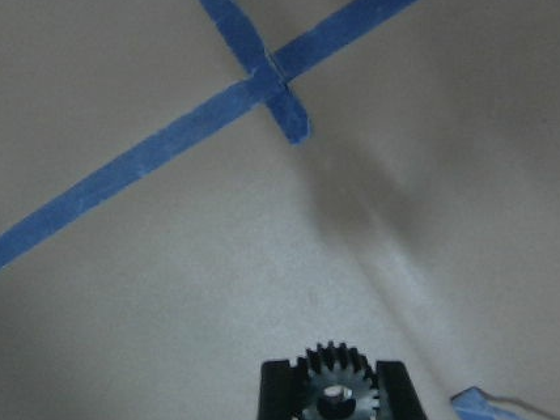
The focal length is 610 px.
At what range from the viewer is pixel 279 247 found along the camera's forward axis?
0.202 metres

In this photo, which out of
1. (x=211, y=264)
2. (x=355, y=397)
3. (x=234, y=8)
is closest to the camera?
(x=355, y=397)

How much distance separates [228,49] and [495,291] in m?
0.114

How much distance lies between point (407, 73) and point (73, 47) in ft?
0.344

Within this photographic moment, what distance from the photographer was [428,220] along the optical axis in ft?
0.629

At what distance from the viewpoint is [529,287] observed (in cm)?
19.3

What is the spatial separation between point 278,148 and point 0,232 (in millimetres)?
105

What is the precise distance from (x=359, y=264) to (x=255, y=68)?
0.071 metres

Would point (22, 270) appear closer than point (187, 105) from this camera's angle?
No

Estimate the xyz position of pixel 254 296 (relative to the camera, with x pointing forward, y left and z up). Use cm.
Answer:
(20.9, 0.9, -2.9)

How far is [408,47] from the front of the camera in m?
0.176

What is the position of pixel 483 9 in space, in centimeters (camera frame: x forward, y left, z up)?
(17.0, -5.8, 5.7)

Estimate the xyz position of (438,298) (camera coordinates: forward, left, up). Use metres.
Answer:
(0.199, -0.052, -0.029)

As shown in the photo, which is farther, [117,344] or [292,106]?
[117,344]

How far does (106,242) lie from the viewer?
8.35 inches

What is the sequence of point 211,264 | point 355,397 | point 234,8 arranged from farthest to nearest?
point 211,264, point 234,8, point 355,397

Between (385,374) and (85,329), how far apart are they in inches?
4.87

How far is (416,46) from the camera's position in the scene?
176 mm

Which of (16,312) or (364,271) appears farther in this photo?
(16,312)

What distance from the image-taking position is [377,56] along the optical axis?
17.9 cm

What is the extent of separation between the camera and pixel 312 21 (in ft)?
0.585

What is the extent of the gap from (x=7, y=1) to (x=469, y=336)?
184 mm

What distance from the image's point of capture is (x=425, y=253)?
0.640 feet
